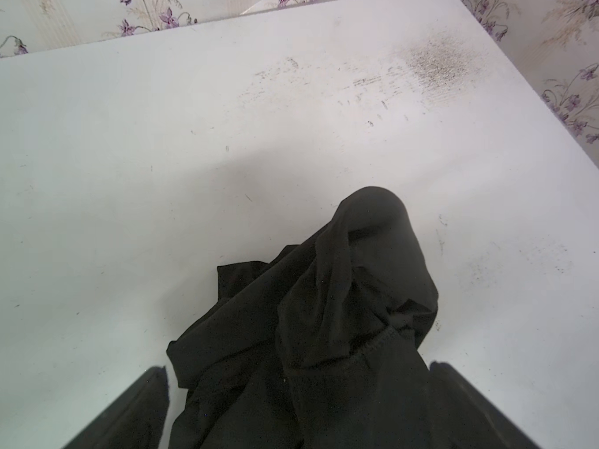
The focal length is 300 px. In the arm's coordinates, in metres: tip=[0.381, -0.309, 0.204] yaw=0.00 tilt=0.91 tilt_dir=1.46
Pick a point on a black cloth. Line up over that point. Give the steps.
Black cloth: pixel (302, 369)
Where the gripper would land: (282, 376)
Gap right in the image: about 0.009 m
Gap up in the image: about 0.003 m
Image right, in the arm's axes = (cos(yaw), sin(yaw)) = (cos(0.00), sin(0.00)) = (1.000, 0.000)
Image up, in the arm's axes = (-sin(yaw), cos(yaw)) = (0.000, 1.000)
Move = gap right * image right + gap up * image up = 0.009 * (1.000, 0.000) + 0.003 * (0.000, 1.000) = (0.009, 0.003) m
New position = tip + move = (0.381, -0.309) + (0.009, 0.003) = (0.390, -0.306) m
Distance to move = sqrt(0.009^2 + 0.003^2) = 0.009 m
Lined up already (within 0.02 m)? 0.009 < 0.02, so yes
